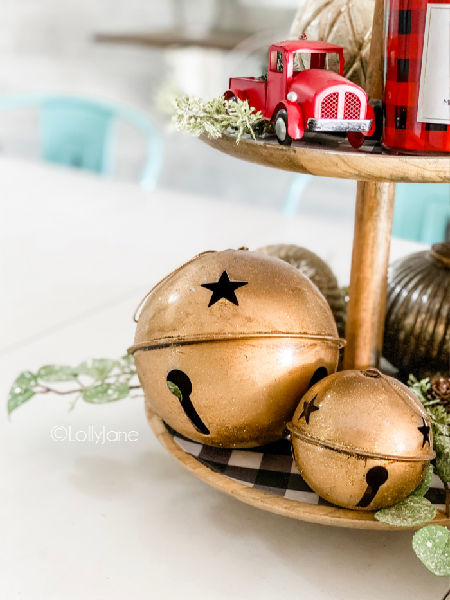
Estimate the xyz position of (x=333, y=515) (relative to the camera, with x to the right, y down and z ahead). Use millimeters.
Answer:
(71, 141, 399)

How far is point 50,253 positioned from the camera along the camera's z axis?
39.1 inches

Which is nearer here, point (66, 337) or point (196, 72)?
point (66, 337)

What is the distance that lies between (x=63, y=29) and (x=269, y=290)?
296 cm

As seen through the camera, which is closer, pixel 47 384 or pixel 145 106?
pixel 47 384

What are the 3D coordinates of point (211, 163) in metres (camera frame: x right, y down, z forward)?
(-0.06, -0.65, 2.90)

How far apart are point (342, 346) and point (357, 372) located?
64 mm

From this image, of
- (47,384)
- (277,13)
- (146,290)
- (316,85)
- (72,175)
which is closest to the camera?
(316,85)

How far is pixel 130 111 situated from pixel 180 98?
1128 millimetres

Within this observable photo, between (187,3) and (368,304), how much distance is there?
2.63 m

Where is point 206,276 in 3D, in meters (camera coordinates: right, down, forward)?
(-0.01, -0.02, 0.45)

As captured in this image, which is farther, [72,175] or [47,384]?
[72,175]

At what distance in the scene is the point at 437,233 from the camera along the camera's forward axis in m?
1.17

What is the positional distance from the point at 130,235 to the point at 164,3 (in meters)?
2.14

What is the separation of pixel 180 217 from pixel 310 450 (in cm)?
81

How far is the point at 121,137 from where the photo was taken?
118 inches

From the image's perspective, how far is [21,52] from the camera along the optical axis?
9.97ft

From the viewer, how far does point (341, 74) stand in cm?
46

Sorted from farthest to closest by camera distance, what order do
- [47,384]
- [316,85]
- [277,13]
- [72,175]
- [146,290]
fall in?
[277,13], [72,175], [146,290], [47,384], [316,85]

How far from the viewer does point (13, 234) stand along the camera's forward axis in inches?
41.3

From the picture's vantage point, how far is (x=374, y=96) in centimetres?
47

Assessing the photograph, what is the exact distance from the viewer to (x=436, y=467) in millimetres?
432

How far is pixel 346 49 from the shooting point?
50 cm
